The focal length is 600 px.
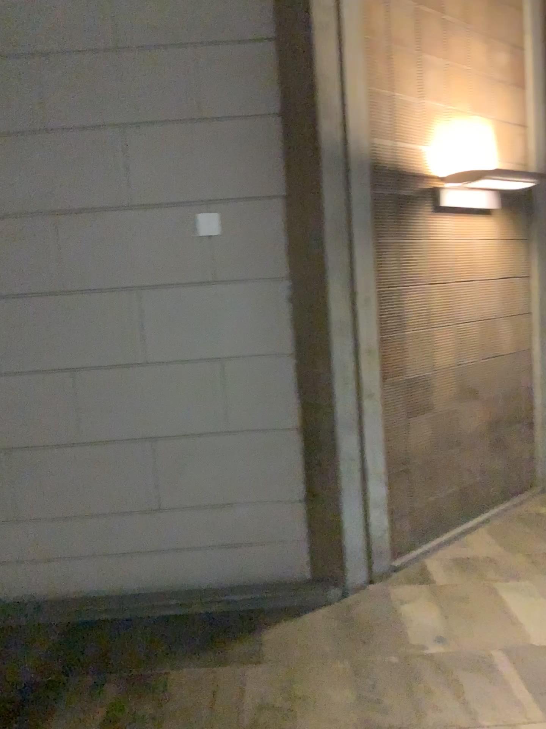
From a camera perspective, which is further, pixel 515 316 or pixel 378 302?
pixel 515 316

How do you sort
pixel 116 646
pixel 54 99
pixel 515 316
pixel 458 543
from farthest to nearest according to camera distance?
pixel 515 316
pixel 458 543
pixel 54 99
pixel 116 646

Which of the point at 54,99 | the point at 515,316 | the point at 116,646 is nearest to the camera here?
the point at 116,646

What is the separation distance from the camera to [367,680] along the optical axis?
2420 mm

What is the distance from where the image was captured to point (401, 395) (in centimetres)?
342

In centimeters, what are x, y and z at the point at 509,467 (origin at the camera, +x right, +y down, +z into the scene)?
(168, 78, 429)

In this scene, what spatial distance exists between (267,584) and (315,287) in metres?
1.58

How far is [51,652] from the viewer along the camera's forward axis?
277cm

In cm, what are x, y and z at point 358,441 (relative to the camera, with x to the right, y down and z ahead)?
(45, 44, 317)

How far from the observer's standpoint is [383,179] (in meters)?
3.26

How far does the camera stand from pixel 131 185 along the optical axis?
3.08 m

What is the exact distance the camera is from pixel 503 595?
3018 mm

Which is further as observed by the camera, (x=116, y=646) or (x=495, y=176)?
(x=495, y=176)

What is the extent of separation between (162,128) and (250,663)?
2544 mm

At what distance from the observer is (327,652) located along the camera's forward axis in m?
2.62

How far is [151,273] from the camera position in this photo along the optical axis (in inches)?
123

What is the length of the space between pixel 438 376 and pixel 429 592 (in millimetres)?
1239

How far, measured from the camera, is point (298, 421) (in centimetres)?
319

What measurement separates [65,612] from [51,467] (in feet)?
2.41

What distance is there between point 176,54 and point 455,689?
311 centimetres

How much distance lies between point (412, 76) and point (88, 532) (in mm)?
3085

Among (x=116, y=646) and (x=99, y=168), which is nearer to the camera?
(x=116, y=646)

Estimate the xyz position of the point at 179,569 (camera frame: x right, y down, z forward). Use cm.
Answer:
(-50, 115, 328)
